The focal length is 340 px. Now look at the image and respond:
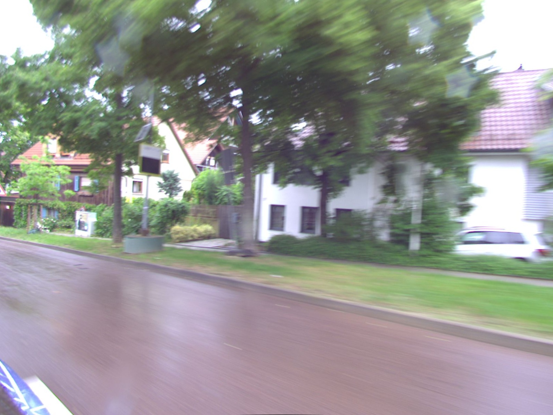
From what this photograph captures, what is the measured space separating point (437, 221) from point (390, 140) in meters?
3.07

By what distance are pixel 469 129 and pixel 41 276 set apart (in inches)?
453

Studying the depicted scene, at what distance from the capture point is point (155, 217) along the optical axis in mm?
19227

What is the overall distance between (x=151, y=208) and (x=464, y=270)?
1706 centimetres

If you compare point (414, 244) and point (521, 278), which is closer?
point (521, 278)

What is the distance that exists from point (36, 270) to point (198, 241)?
1098 centimetres

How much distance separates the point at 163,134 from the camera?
17.6m

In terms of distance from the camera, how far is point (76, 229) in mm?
23667

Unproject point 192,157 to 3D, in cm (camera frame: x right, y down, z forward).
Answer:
(-877, -509, 3628)

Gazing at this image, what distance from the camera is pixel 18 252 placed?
13027 mm

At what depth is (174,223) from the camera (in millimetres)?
19374

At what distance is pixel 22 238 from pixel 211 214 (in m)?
9.70

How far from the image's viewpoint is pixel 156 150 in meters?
11.6

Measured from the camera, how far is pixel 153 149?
37.8ft

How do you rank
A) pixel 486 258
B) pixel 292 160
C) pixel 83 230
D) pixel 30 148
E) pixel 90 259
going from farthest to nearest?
pixel 30 148, pixel 83 230, pixel 292 160, pixel 90 259, pixel 486 258

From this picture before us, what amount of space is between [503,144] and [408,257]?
7.61 meters

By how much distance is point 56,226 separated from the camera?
1038 inches

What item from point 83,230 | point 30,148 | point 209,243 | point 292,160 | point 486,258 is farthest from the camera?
point 30,148

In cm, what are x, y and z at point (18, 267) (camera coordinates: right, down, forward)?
(-691, 156, 937)

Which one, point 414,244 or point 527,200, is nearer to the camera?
point 414,244

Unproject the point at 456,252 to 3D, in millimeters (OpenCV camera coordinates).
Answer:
(6270, 1540, 11906)

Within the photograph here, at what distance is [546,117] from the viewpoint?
48.1 feet

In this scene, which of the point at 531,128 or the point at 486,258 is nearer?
the point at 486,258
